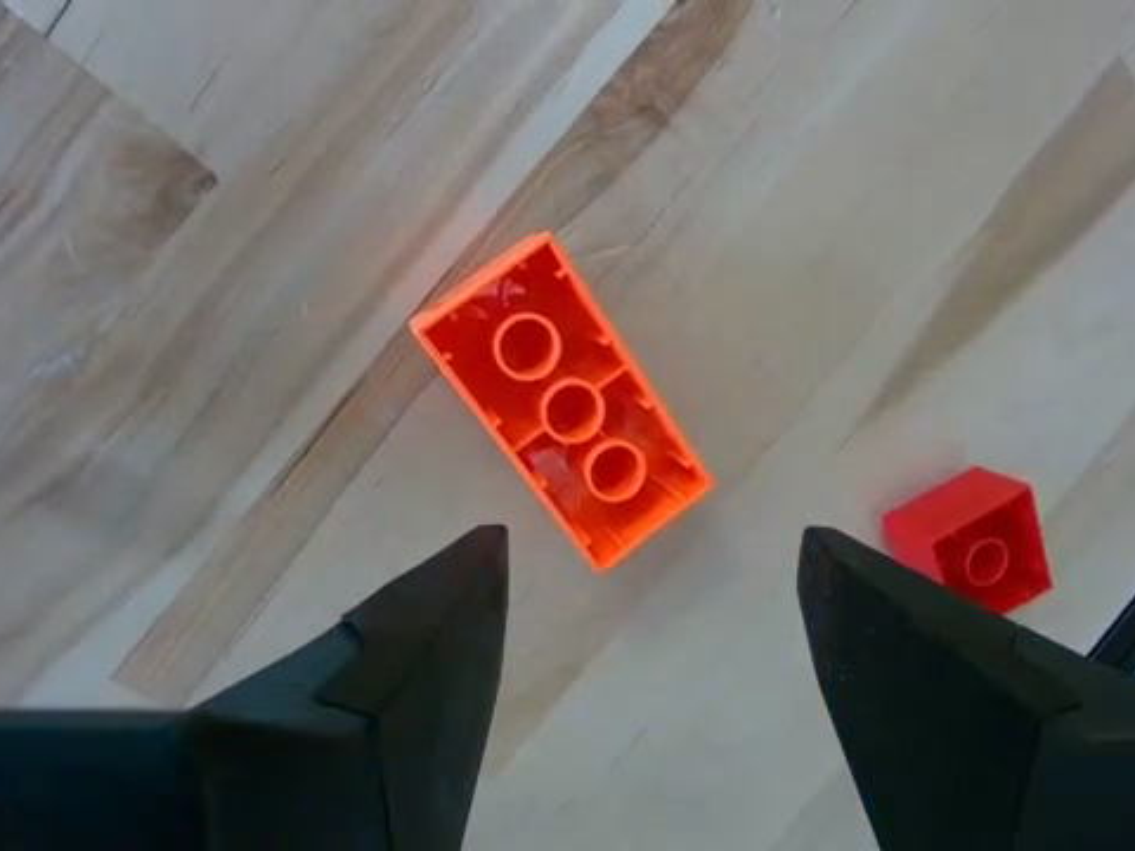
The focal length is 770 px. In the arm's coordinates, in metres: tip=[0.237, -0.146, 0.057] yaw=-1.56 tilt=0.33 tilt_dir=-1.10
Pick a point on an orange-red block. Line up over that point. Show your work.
Orange-red block: at (526, 346)
Where the gripper would land: (570, 475)
Offset right in the image ≈ -0.009 m
Offset up in the image ≈ 0.026 m
Image right, in the arm's axes = (cos(yaw), sin(yaw)) = (cos(-1.56), sin(-1.56)) = (0.011, -1.000)
Image up, in the arm's axes = (-sin(yaw), cos(yaw)) = (1.000, 0.011)
Move = offset right × image right + offset up × image up = -0.009 × (0.011, -1.000) + 0.026 × (1.000, 0.011) = (0.026, 0.009) m
Target = tip + move = (0.237, -0.146) + (0.026, 0.009) = (0.263, -0.137) m
Distance to move = √(0.026² + 0.009²) = 0.028 m
Lined up before the move (within 0.02 m)? 0.028 ≥ 0.02, so no
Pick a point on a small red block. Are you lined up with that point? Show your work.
Small red block: at (961, 533)
Where the gripper would land: (570, 475)
Offset right in the image ≈ 0.101 m
Offset up in the image ≈ -0.024 m
Image right, in the arm's axes = (cos(yaw), sin(yaw)) = (cos(-1.56), sin(-1.56)) = (0.011, -1.000)
Image up, in the arm's axes = (-sin(yaw), cos(yaw)) = (1.000, 0.011)
Move = offset right × image right + offset up × image up = 0.101 × (0.011, -1.000) + (-0.024) × (1.000, 0.011) = (-0.023, -0.101) m
Target = tip + move = (0.237, -0.146) + (-0.023, -0.101) = (0.214, -0.247) m
Distance to move = √((-0.023)² + (-0.101)²) = 0.104 m
Lined up (within 0.02 m)? 0.104 ≥ 0.02, so no
